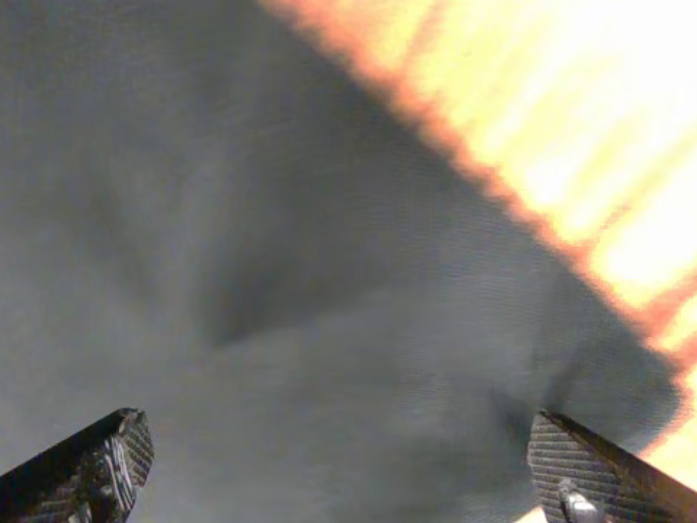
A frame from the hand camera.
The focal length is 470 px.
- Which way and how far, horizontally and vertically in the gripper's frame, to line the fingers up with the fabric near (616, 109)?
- Right 4.5 cm; up 6.2 cm
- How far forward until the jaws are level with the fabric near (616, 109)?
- 0.8 cm
